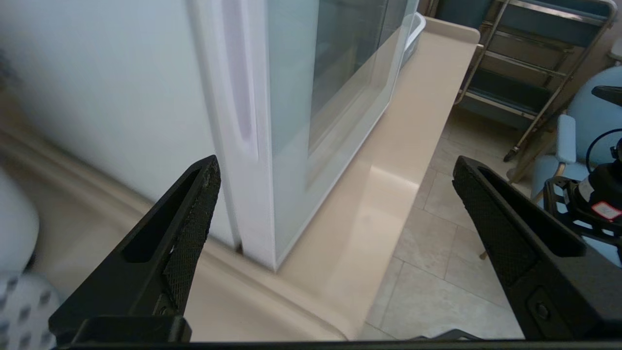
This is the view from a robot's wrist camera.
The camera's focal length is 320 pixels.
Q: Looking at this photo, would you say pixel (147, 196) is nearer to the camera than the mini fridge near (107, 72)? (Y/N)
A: N
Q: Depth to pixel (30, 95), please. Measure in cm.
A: 33.1 cm, roughly.
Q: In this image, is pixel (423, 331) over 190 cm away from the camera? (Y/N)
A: N
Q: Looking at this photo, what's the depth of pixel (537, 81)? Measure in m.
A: Depth: 1.745 m.
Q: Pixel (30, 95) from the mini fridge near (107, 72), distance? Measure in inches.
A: About 7.0 in.
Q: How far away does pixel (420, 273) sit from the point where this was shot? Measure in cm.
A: The depth is 132.9 cm.
